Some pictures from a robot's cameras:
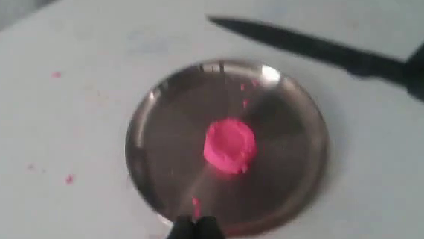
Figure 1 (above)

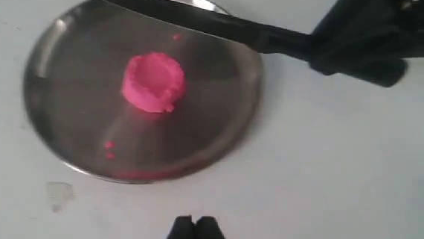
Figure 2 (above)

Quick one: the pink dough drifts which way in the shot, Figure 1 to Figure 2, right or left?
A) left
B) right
A
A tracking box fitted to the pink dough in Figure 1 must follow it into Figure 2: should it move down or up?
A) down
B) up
B
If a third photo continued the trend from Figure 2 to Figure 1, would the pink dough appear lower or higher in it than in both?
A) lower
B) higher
A
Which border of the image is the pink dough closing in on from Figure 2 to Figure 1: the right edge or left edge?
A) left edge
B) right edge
B
